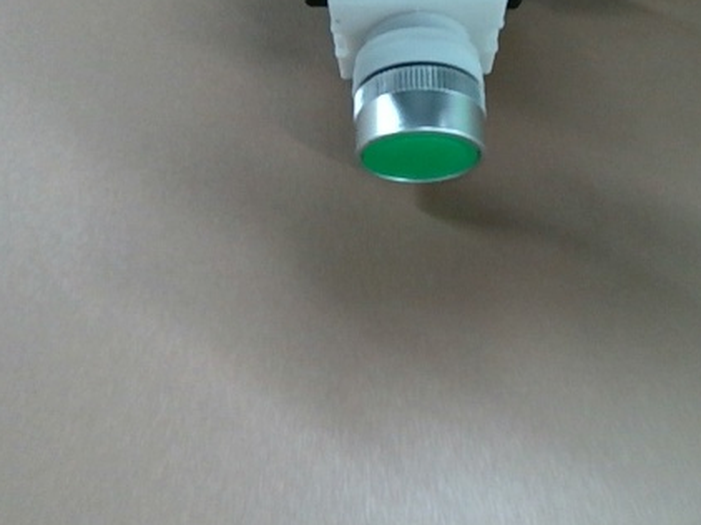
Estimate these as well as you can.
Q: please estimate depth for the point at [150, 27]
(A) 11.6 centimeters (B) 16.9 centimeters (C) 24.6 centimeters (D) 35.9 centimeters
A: (B)
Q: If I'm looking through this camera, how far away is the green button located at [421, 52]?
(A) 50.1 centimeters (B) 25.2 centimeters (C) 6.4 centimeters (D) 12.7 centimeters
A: (D)
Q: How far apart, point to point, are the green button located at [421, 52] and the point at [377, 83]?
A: 1.1 centimeters
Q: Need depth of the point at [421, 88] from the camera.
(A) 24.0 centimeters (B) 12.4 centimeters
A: (B)
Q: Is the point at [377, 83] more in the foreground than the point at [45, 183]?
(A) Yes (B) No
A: (A)
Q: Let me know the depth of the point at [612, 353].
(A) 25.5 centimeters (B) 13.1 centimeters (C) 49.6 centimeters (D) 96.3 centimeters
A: (B)
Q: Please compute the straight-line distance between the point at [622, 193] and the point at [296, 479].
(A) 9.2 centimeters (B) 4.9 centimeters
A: (A)
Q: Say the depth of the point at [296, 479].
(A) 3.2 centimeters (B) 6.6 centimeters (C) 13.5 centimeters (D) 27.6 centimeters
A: (C)
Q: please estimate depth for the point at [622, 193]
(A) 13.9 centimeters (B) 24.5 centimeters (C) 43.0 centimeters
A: (A)
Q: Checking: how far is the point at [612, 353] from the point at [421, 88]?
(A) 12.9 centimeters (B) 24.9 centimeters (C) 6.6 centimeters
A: (C)
